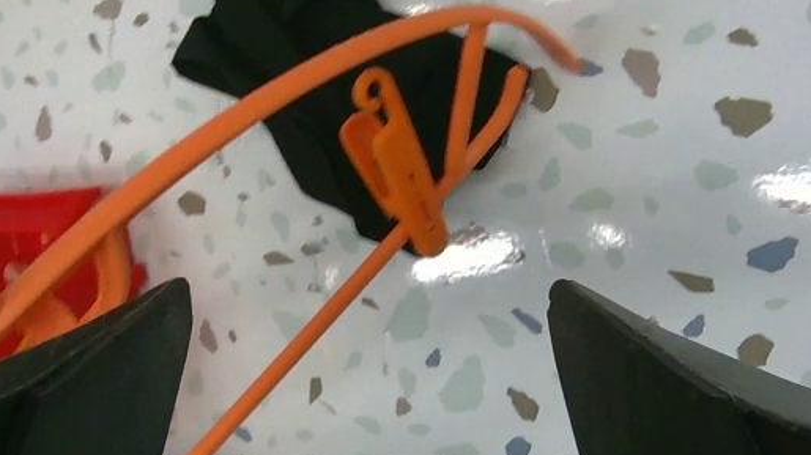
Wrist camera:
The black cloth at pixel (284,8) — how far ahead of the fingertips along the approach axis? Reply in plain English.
I'd say 17.7 cm.
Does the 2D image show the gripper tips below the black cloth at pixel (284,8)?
Yes.
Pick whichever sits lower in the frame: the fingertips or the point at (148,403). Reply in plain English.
In the frame, the point at (148,403) appears lower than the fingertips.
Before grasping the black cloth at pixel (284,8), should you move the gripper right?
No
